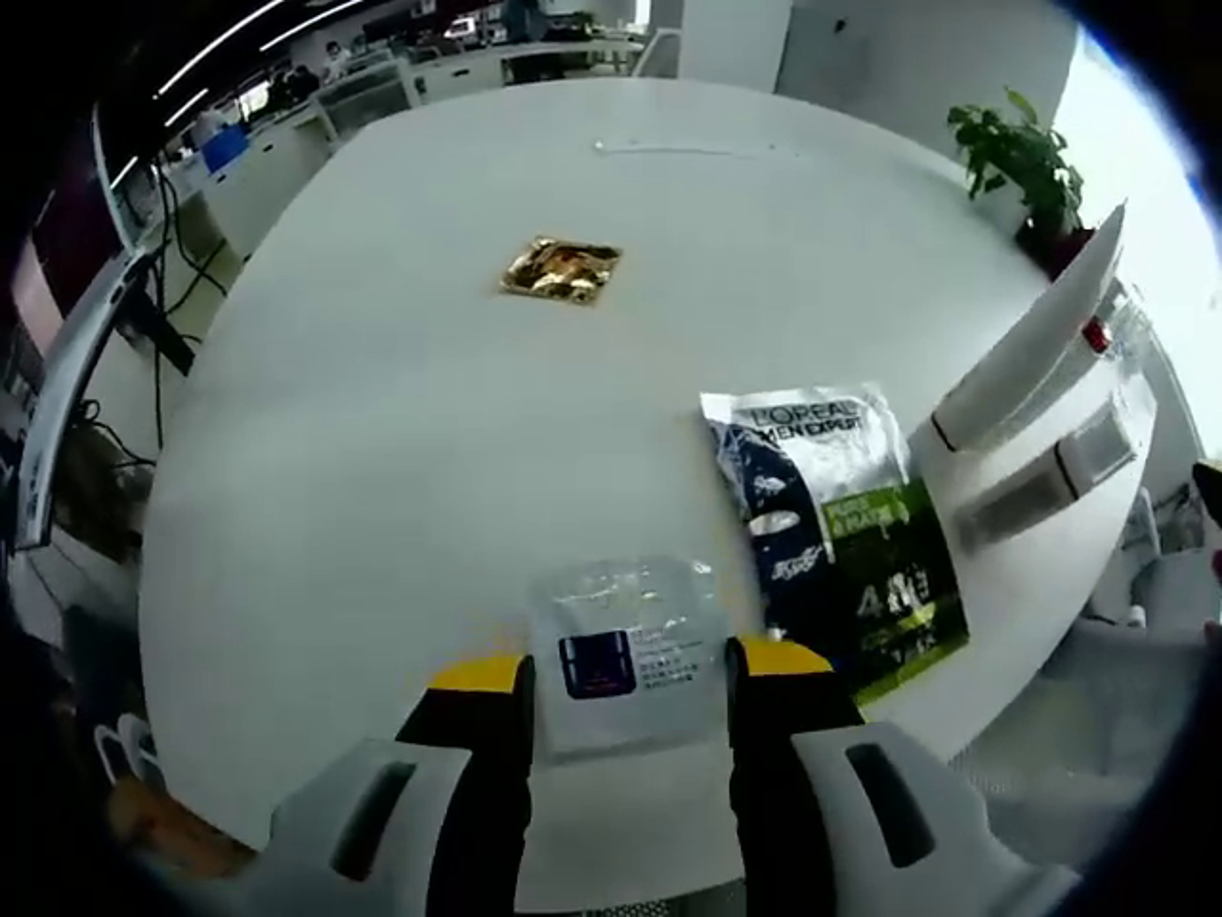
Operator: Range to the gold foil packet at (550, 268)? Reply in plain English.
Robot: The picture puts the gold foil packet at (550, 268) at a depth of 238 millimeters.
